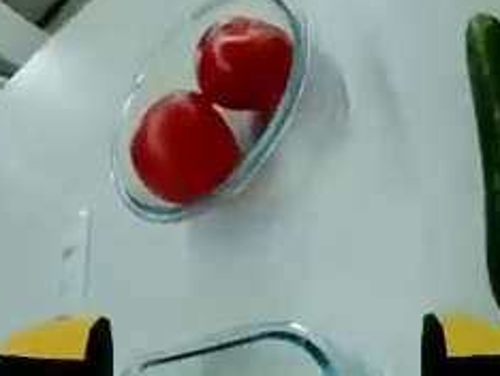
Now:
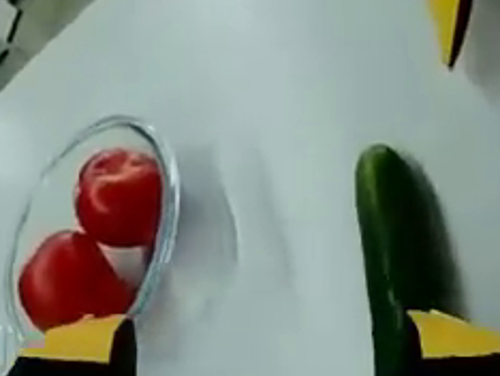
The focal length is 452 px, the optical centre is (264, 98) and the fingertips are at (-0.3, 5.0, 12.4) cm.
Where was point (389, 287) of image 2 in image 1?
out of view
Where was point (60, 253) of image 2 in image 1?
[176, 113]
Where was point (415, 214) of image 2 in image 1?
out of view
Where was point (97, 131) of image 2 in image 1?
[217, 3]
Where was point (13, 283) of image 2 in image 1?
[122, 145]
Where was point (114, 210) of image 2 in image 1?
[237, 69]
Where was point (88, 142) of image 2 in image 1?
[207, 15]
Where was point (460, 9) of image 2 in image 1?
out of view
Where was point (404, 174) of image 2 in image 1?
out of view
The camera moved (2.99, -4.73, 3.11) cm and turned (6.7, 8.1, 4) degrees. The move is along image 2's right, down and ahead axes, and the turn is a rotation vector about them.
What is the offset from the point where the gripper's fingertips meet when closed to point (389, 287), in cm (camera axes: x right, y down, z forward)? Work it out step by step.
In image 1: out of view, so can't triangulate
Estimated depth ≈ 16.6 cm
Right of the camera ≈ 5.1 cm
Down from the camera ≈ 7.6 cm
From the fingertips = (right, down, depth) − fingertips = (5.1, 7.6, 16.6) − (-0.3, 5.0, 12.4) = (5.4, 2.6, 4.2) cm
Between the fingers? no
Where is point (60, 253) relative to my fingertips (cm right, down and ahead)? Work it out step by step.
In image 1: (176, 113)
Lens distortion: too large to triangulate
Estimated depth ≈ 23.8 cm
Right of the camera ≈ -12.1 cm
Down from the camera ≈ 9.2 cm
From the fingertips = (right, down, depth) − fingertips = (-12.1, 9.2, 23.8) − (-0.3, 5.0, 12.4) = (-11.8, 4.2, 11.4) cm
Between the fingers? no
